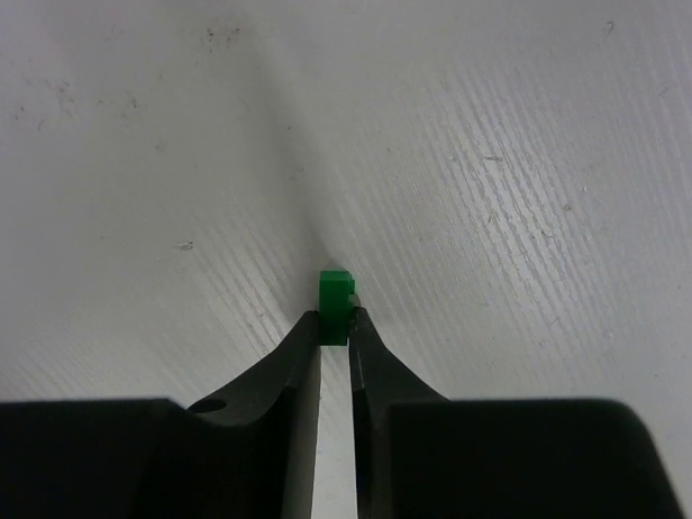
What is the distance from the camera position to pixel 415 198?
0.451 ft

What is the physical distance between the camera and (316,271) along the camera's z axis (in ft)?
0.481

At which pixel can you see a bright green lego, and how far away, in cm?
(336, 296), 14.2 cm

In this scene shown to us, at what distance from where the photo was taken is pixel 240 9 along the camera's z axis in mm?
121

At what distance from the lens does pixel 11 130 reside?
0.439 feet

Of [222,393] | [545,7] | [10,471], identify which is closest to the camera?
[10,471]

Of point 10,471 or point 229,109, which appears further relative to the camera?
point 229,109

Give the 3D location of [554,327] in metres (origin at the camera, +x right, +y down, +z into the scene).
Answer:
(0.072, 0.023, 0.151)

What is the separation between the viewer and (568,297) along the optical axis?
0.484 ft

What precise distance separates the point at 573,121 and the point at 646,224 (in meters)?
0.042

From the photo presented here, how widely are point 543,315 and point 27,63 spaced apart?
0.580 ft

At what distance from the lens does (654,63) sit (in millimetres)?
123

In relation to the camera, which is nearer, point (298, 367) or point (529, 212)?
point (298, 367)

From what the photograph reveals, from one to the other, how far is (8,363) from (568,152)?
0.205 m

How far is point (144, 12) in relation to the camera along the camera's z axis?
0.401 ft

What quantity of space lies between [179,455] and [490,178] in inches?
4.84

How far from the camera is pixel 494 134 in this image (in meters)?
0.131

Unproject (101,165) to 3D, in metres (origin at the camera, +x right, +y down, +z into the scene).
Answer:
(-0.075, -0.029, 0.137)
